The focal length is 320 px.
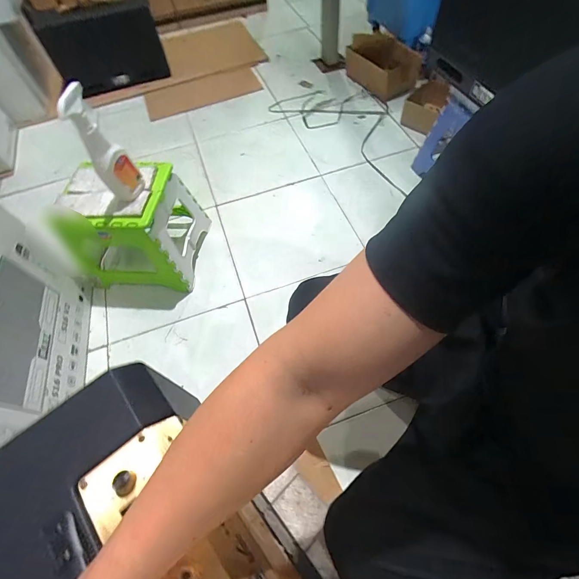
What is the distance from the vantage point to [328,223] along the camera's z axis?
1.068 meters

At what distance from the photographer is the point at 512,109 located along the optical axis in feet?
0.677

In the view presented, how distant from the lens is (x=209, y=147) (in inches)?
48.15

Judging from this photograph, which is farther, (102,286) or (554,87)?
(102,286)

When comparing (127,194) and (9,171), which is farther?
(9,171)

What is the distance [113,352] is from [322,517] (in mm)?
673

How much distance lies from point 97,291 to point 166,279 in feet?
0.793

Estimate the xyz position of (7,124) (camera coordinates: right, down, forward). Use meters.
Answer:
(-1.149, -0.673, 1.295)

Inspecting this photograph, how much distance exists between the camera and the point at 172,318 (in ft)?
3.008

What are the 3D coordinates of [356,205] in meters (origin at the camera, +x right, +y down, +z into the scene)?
(0.237, -0.297, 1.122)

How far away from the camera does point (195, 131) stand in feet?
4.823

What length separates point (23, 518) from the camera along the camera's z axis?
32.8cm

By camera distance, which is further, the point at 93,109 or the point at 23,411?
the point at 93,109

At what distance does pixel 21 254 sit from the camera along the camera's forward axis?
73.6cm

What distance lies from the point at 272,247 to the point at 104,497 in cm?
77.1

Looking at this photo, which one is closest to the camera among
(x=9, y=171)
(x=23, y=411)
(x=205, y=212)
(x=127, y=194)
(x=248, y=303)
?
(x=23, y=411)

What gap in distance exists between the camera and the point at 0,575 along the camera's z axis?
0.984 ft

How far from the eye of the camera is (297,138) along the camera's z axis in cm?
128.7

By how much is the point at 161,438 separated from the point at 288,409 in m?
0.210

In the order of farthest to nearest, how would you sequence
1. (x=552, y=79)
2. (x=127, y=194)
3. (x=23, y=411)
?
(x=127, y=194), (x=23, y=411), (x=552, y=79)

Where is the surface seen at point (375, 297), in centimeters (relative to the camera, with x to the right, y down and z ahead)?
(5.7, 0.5, 20.9)

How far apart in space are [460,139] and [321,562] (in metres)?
0.617

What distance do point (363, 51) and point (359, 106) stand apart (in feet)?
0.660
